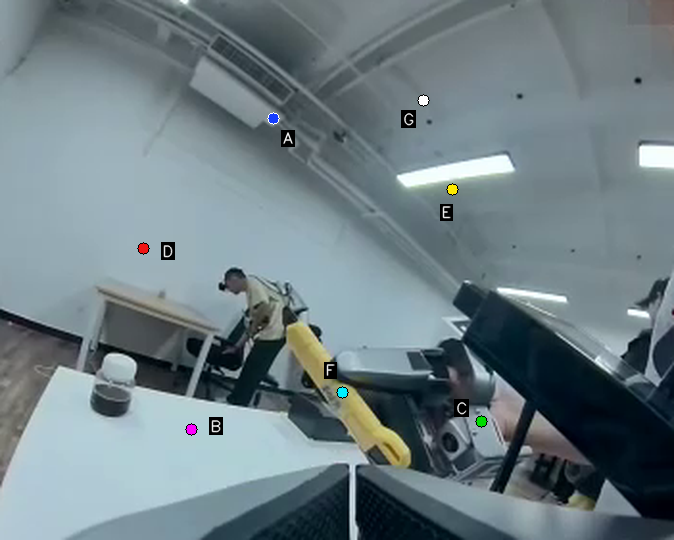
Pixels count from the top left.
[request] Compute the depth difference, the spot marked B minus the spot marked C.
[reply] approx. 30cm
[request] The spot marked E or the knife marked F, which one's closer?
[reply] the knife marked F
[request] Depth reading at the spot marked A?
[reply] approx. 285cm
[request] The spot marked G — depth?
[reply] approx. 287cm
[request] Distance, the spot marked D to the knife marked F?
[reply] approx. 321cm
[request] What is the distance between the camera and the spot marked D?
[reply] approx. 271cm
